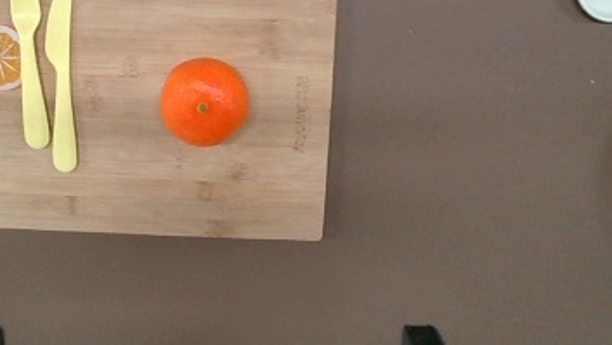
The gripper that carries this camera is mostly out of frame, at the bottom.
Measure how far the orange at (205,97) is from the gripper's fingertips. (Unit: millimetres) -> 383 mm
